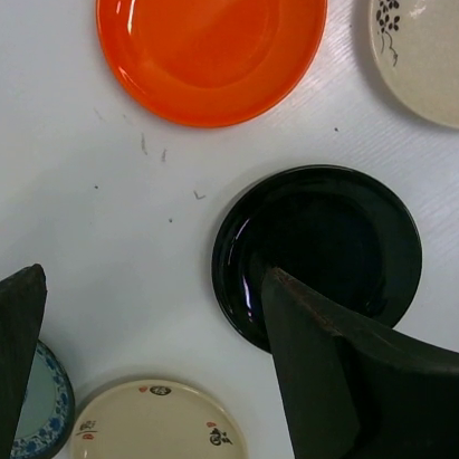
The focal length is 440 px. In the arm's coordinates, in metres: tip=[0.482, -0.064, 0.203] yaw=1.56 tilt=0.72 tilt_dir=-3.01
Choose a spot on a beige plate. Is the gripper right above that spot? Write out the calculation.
Beige plate: pixel (156, 434)
Where the gripper would land: (192, 206)
Error right in the picture ≈ -0.032 m
Error up in the picture ≈ -0.202 m
Picture right, in the arm's axes = (cos(yaw), sin(yaw)) = (cos(1.56), sin(1.56)) = (0.011, 1.000)
Picture up, in the arm's axes = (-sin(yaw), cos(yaw)) = (-1.000, 0.011)
Move = error right * picture right + error up * picture up = -0.032 * (0.011, 1.000) + (-0.202) * (-1.000, 0.011) = (0.202, -0.034) m
New position = tip + move = (0.482, -0.064) + (0.202, -0.034) = (0.684, -0.098) m
Distance to move = sqrt(0.202^2 + (-0.034)^2) = 0.205 m
Lined up (within 0.02 m)? 0.205 >= 0.02, so no
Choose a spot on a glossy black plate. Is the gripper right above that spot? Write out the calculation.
Glossy black plate: pixel (327, 225)
Where the gripper would land: (192, 206)
Error right in the picture ≈ 0.100 m
Error up in the picture ≈ -0.013 m
Picture right, in the arm's axes = (cos(yaw), sin(yaw)) = (cos(1.56), sin(1.56)) = (0.011, 1.000)
Picture up, in the arm's axes = (-sin(yaw), cos(yaw)) = (-1.000, 0.011)
Move = error right * picture right + error up * picture up = 0.100 * (0.011, 1.000) + (-0.013) * (-1.000, 0.011) = (0.014, 0.100) m
New position = tip + move = (0.482, -0.064) + (0.014, 0.100) = (0.496, 0.036) m
Distance to move = sqrt(0.014^2 + 0.100^2) = 0.101 m
Lined up (within 0.02 m)? 0.101 >= 0.02, so no
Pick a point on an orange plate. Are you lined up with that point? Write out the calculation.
Orange plate: pixel (210, 37)
Where the gripper would land: (192, 206)
Error right in the picture ≈ 0.014 m
Error up in the picture ≈ 0.119 m
Picture right, in the arm's axes = (cos(yaw), sin(yaw)) = (cos(1.56), sin(1.56)) = (0.011, 1.000)
Picture up, in the arm's axes = (-sin(yaw), cos(yaw)) = (-1.000, 0.011)
Move = error right * picture right + error up * picture up = 0.014 * (0.011, 1.000) + 0.119 * (-1.000, 0.011) = (-0.119, 0.015) m
New position = tip + move = (0.482, -0.064) + (-0.119, 0.015) = (0.363, -0.049) m
Distance to move = sqrt((-0.119)^2 + 0.015^2) = 0.120 m
Lined up (within 0.02 m)? 0.120 >= 0.02, so no
